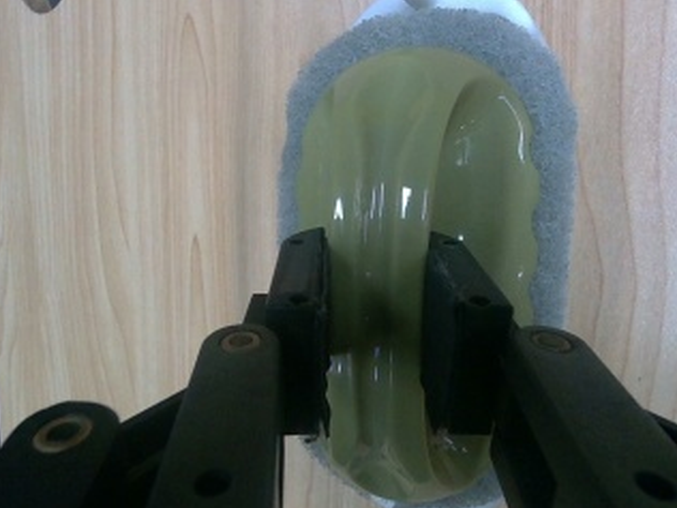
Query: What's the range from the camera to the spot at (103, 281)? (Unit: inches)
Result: 9.8
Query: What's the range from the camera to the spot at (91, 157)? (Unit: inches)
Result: 9.5
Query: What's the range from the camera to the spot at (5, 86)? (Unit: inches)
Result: 10.5
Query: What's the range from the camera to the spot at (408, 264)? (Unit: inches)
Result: 3.7
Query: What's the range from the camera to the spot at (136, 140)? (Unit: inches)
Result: 8.9
